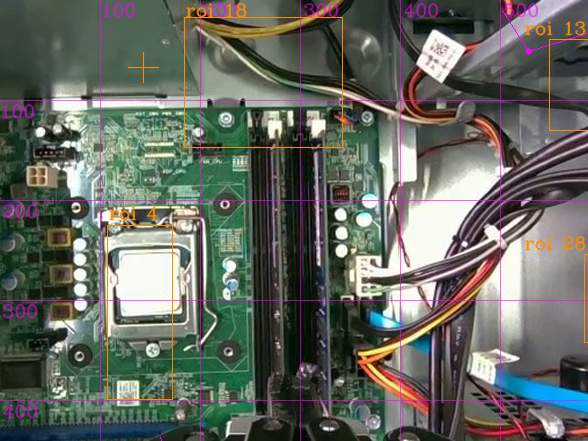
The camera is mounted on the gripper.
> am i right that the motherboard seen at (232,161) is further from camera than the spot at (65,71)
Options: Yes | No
Yes
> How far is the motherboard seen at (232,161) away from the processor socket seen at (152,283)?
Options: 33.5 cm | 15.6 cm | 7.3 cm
7.3 cm
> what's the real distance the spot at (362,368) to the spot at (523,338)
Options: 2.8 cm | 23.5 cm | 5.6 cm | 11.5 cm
11.5 cm
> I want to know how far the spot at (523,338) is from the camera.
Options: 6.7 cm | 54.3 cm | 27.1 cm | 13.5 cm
27.1 cm
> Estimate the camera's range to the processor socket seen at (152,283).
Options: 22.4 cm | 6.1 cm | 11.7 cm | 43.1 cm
22.4 cm
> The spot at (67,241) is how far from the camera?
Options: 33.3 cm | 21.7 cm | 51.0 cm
21.7 cm
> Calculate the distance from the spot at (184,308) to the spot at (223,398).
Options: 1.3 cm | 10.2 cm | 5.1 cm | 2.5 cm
5.1 cm
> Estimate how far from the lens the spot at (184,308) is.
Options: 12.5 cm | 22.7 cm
22.7 cm
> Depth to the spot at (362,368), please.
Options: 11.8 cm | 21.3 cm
21.3 cm
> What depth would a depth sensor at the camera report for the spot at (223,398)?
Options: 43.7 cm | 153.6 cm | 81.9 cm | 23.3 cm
23.3 cm
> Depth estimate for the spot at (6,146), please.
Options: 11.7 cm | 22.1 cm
22.1 cm
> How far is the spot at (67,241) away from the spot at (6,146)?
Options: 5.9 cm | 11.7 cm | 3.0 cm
5.9 cm
